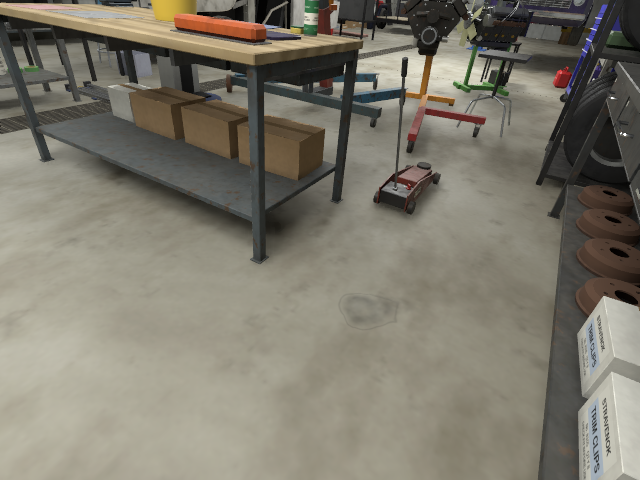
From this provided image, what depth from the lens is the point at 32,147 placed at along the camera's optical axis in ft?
8.703

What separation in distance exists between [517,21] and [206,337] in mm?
5717

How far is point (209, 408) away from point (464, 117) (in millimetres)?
3433

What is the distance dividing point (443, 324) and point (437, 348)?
0.138 metres

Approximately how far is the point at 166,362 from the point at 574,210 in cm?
207.3

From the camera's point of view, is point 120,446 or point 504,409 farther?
point 504,409

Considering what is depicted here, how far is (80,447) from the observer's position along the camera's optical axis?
1.016m

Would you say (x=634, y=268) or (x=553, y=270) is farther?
(x=553, y=270)

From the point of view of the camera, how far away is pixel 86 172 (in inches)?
94.11

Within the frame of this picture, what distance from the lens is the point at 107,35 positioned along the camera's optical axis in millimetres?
1566

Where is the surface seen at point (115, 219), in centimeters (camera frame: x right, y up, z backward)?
(-109.2, 10.9, -196.3)

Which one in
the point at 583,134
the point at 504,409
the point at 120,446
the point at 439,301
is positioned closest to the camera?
the point at 120,446

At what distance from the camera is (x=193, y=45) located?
1348 millimetres

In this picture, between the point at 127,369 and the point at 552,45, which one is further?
the point at 552,45

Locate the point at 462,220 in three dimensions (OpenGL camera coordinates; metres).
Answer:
(0.866, 0.118, -2.234)

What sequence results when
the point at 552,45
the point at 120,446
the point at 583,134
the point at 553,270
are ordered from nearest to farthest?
1. the point at 120,446
2. the point at 553,270
3. the point at 583,134
4. the point at 552,45

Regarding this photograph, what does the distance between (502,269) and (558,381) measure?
88.3 cm

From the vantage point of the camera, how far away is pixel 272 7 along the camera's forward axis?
7067mm

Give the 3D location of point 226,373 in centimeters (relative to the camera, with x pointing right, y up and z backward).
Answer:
(-31.6, -45.1, -124.2)

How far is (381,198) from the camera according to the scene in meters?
2.254

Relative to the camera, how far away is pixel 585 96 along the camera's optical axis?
267.4cm

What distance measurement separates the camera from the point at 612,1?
2.787 m

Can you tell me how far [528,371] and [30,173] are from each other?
2911 millimetres
